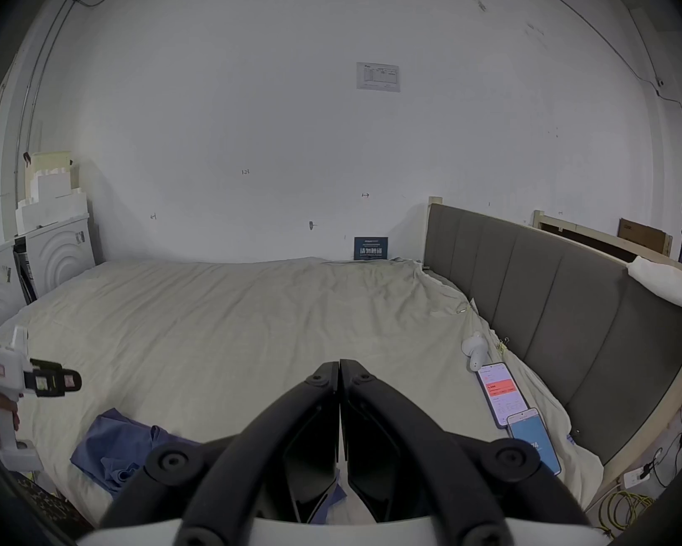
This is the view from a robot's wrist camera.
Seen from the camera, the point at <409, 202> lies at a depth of 114.7 centimeters.
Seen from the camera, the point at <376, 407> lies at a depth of 7.0 centimeters.
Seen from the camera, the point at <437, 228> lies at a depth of 96.5 centimeters.
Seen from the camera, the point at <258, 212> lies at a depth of 113.4 centimeters.
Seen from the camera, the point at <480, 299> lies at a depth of 62.2 centimeters.
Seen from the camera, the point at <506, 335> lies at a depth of 48.5 centimeters.
